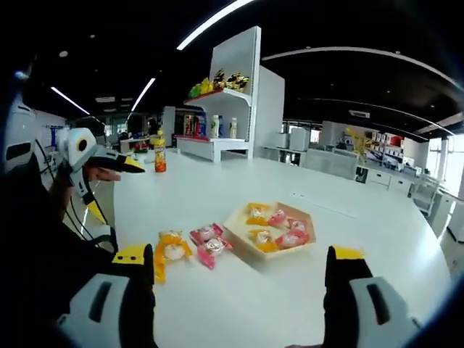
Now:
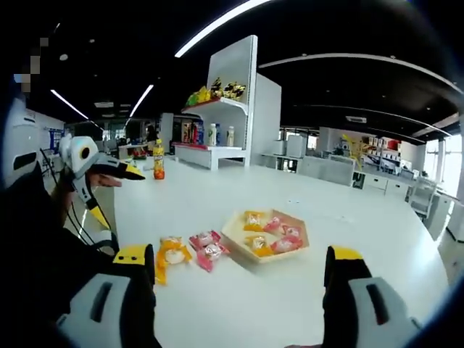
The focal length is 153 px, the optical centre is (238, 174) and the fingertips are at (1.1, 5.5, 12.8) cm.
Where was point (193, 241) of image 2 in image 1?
[194, 235]
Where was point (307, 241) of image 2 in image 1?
[314, 236]
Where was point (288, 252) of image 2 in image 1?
[294, 248]
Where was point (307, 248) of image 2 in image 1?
[314, 243]
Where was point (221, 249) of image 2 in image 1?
[223, 244]
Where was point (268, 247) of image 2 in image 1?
[273, 242]
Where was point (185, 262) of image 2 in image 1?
[186, 258]
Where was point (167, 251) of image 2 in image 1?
[166, 247]
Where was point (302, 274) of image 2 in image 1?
[308, 270]
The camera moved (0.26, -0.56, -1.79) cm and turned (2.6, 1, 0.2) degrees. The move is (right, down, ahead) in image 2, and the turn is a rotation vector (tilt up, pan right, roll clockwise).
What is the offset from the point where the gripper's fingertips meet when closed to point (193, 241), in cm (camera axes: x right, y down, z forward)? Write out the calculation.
Same point in image 1: (194, 235)
Lens distortion: small
Without the rotation = (194, 235) rotated by (-2.6, -1, -0.2) degrees = (190, 244)
Disparity in x = 190 − 193 = -3 px, too small to triangulate
Estimated depth ≈ 29.8 cm
Right of the camera ≈ -9.6 cm
Down from the camera ≈ 14.3 cm
From the fingertips = (right, down, depth) − fingertips = (-9.6, 14.3, 29.8) − (1.1, 5.5, 12.8) = (-10.7, 8.8, 17.0) cm
Between the fingers? no
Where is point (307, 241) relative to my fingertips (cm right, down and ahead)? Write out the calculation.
Same point in image 1: (314, 236)
Lens distortion: too large to triangulate
Estimated depth ≈ 28.1 cm
Right of the camera ≈ 14.8 cm
Down from the camera ≈ 14.4 cm
From the fingertips = (right, down, depth) − fingertips = (14.8, 14.4, 28.1) − (1.1, 5.5, 12.8) = (13.7, 8.9, 15.3) cm
Between the fingers? no
